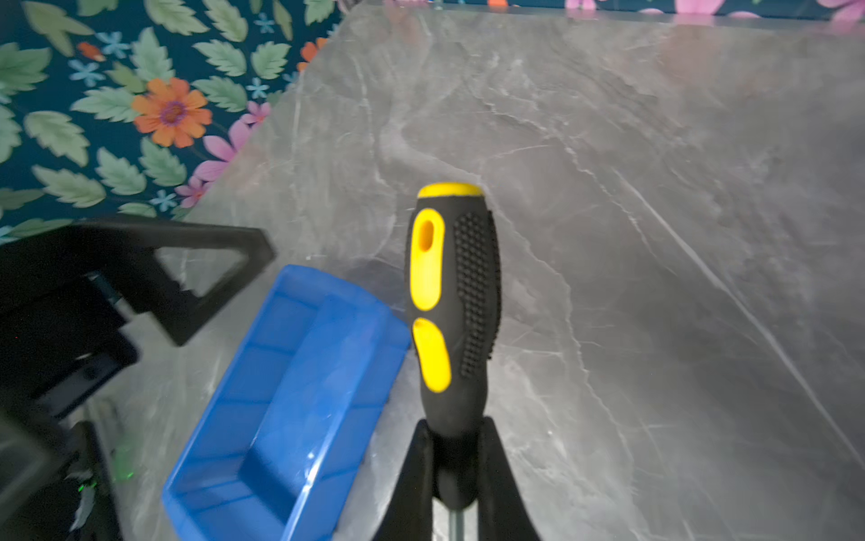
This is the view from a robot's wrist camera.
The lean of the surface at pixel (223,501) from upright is 4°.
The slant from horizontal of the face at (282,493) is 1°.
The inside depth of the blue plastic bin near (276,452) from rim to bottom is 0.058m.
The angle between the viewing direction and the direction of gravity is 32°.
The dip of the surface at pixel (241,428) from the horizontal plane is 90°.
